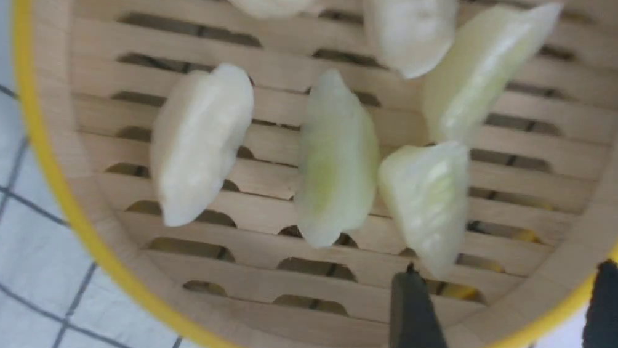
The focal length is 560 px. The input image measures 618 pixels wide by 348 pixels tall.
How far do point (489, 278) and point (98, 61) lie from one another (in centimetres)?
15.8

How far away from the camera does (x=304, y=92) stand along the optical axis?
0.648 feet

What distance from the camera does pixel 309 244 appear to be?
0.205 metres

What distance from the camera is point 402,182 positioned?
0.186 metres

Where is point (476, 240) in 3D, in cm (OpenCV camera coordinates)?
(6.1, 2.4, 20.6)

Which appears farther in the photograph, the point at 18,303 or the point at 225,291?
the point at 18,303

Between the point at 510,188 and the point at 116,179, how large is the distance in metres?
0.141

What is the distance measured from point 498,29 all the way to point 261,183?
0.313ft

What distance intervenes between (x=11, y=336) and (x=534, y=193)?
0.229 metres

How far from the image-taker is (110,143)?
194 millimetres

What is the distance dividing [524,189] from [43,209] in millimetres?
194

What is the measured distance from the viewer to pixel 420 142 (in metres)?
0.203

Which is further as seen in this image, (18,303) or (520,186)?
(18,303)

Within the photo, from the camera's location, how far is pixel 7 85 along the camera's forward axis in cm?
22.7

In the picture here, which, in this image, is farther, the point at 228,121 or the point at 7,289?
the point at 7,289

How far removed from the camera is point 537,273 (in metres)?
0.202

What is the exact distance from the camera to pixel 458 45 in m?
0.191

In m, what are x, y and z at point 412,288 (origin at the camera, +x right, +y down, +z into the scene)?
(0.019, 0.021, 0.103)

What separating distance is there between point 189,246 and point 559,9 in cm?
15.3

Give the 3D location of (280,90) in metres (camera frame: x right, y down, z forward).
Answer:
(-0.010, -0.030, 0.198)

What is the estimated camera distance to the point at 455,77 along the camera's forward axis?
0.191 m
